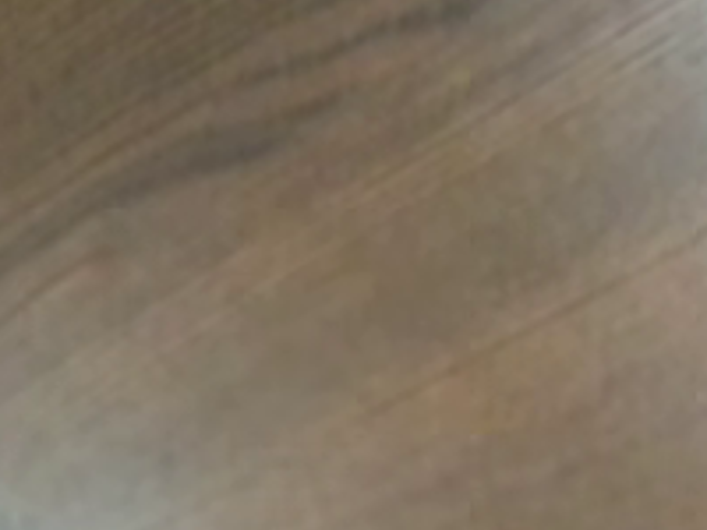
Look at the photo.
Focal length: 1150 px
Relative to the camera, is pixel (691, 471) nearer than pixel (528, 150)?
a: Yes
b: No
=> b
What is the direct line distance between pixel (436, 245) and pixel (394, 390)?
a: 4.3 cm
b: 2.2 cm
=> a
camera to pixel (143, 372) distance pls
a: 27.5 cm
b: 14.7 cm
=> a
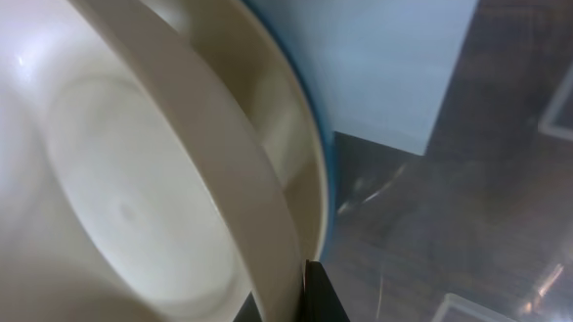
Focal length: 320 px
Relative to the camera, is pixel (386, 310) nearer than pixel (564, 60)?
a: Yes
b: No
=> b
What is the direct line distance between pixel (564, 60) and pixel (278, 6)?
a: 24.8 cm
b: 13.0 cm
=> b
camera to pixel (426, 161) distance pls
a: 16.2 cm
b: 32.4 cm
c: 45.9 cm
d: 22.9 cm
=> a
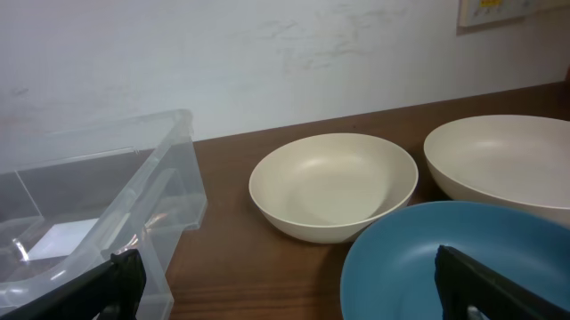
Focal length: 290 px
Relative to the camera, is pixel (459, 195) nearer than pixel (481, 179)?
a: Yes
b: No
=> a
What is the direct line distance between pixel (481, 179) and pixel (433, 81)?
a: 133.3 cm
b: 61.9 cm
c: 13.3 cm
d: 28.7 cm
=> d
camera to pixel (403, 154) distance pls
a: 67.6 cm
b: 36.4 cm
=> b
